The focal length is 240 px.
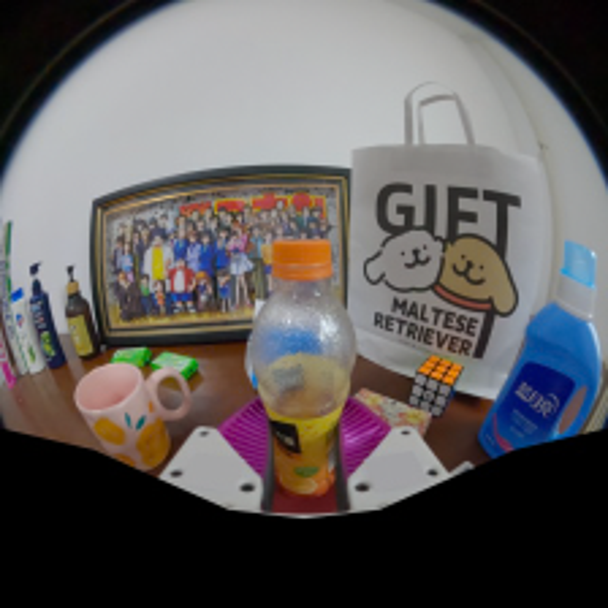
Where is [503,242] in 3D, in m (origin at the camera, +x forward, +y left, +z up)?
(0.201, -0.240, 0.072)

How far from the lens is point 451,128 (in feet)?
1.624

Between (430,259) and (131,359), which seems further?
(131,359)

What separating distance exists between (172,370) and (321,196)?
0.424 metres

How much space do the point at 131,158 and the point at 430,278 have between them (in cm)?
68.6

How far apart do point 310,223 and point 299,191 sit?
0.074 m

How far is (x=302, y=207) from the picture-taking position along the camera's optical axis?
1.514 feet

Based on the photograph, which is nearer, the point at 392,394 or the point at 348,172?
the point at 392,394

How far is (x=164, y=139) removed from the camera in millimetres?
384

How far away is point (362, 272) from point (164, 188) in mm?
429

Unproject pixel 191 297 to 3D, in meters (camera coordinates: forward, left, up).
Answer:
(0.438, 0.229, 0.011)

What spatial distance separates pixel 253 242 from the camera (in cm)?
44.9

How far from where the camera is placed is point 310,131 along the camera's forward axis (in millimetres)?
457

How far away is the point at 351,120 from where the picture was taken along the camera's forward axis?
462 millimetres

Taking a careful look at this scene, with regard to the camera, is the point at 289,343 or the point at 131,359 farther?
the point at 131,359

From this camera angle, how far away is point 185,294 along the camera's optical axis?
0.435m

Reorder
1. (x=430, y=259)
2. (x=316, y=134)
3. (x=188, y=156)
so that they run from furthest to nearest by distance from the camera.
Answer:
(x=316, y=134) > (x=188, y=156) > (x=430, y=259)

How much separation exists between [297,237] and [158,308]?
0.325 metres

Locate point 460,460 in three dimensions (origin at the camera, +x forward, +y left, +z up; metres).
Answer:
(0.172, -0.172, -0.175)

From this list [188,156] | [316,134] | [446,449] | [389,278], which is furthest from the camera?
[316,134]

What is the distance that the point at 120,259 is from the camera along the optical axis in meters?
0.395

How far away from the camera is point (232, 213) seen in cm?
43.4

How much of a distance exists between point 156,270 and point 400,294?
1.503ft
